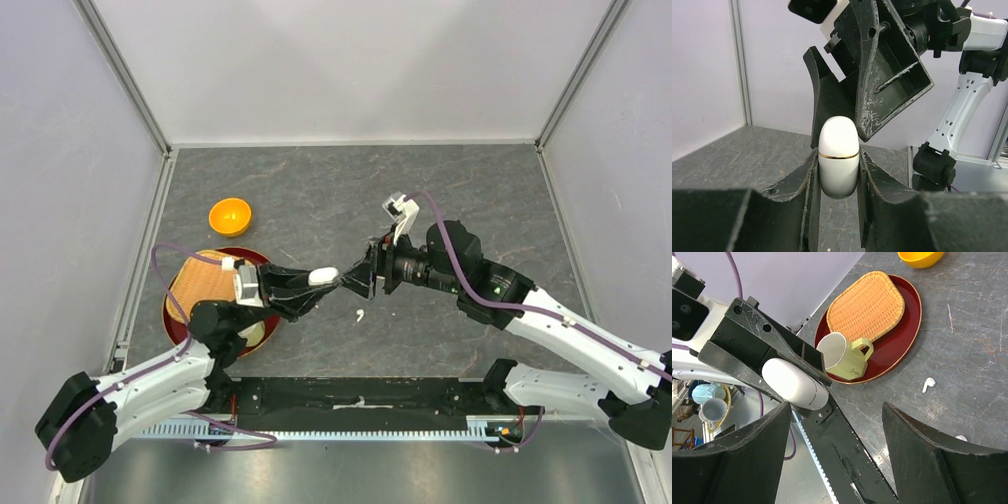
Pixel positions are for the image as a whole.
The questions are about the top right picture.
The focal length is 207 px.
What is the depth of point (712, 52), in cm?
73.8
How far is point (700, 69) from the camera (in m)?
0.705
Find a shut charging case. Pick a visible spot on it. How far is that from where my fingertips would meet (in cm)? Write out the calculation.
Where the fingertips would meet: at (840, 152), depth ~ 14.9 cm
Shut charging case: at (838, 152), depth ~ 10.4 cm
Forward = object depth - fingertip depth = 10.4 - 14.9 = -4.5 cm
Right of the fingertips ~ -0.1 cm
Down from the fingertips ~ -0.6 cm
Distance = sqrt(forward**2 + right**2 + down**2) = sqrt((-4.5)**2 + (-0.1)**2 + (-0.6)**2) = 4.5 cm
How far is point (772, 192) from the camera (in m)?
0.072
